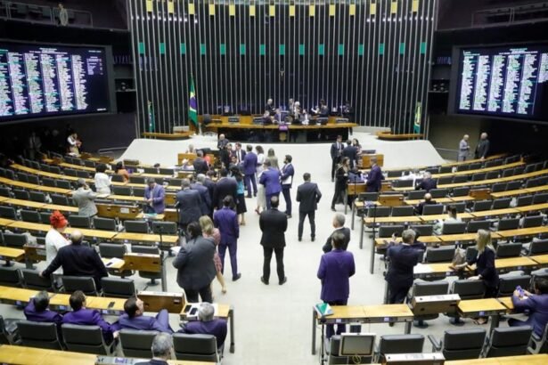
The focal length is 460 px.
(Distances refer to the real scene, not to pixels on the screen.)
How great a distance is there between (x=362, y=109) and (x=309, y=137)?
199 inches

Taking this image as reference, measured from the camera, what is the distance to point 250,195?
12.0 m

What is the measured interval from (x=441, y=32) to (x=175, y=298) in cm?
1578

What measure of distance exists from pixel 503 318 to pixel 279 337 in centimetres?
292

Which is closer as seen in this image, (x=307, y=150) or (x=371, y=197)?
(x=371, y=197)

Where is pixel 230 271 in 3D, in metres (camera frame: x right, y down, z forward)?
(-0.72, 1.47, 7.61)

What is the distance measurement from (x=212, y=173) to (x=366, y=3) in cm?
1304

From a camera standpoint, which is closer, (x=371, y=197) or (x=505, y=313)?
(x=505, y=313)

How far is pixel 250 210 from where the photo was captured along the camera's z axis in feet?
35.9

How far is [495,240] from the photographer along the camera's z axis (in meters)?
7.13

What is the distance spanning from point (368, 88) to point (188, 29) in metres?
7.92

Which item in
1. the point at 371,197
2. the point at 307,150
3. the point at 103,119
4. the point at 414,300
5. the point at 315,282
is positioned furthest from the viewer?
the point at 103,119

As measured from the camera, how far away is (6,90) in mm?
12922

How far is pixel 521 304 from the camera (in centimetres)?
495

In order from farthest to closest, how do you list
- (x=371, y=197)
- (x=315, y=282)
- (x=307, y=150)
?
(x=307, y=150)
(x=371, y=197)
(x=315, y=282)

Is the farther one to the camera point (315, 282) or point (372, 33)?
point (372, 33)

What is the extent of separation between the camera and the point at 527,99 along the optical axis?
13.4m

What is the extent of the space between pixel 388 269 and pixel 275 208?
1873 millimetres

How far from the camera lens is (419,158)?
53.4ft

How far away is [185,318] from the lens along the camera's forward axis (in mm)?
4812

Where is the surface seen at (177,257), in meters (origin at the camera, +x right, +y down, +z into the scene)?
(-1.13, 0.88, 5.43)

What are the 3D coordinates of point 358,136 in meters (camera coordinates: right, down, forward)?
(3.29, -1.79, 18.02)

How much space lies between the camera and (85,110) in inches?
611
